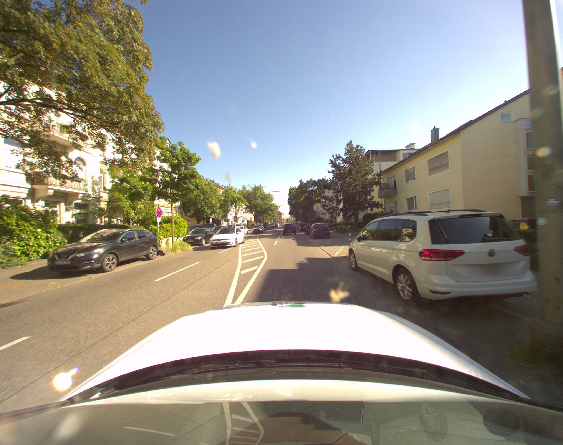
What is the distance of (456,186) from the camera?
16953 millimetres

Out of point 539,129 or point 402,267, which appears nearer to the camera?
point 539,129

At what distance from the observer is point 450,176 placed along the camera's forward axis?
1744cm

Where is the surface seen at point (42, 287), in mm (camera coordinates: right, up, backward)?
(-7125, -1906, -6166)

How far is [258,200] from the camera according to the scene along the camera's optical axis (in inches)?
2111

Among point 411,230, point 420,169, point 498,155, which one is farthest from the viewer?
point 420,169

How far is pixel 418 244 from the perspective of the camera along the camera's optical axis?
3.50m

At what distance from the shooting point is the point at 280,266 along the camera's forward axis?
7.42m

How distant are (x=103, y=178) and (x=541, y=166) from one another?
30242mm

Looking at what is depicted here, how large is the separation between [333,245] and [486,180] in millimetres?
13444

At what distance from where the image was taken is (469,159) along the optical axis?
1620 cm

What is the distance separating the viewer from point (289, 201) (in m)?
39.3

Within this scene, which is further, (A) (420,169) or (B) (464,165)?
(A) (420,169)

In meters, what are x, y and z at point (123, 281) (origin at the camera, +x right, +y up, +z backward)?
(-4.92, -1.79, -6.38)

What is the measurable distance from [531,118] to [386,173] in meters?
29.1

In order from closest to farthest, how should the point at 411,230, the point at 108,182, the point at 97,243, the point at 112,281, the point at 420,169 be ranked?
the point at 411,230
the point at 112,281
the point at 97,243
the point at 420,169
the point at 108,182

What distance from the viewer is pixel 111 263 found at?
8159mm

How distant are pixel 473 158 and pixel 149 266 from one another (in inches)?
888

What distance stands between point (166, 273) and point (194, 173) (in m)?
7.33

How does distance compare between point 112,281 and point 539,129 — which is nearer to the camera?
point 539,129

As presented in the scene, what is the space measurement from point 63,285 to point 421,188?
25876 millimetres

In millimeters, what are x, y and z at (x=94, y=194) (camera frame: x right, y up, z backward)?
(-17775, 2495, -19595)

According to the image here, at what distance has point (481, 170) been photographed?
16185 mm
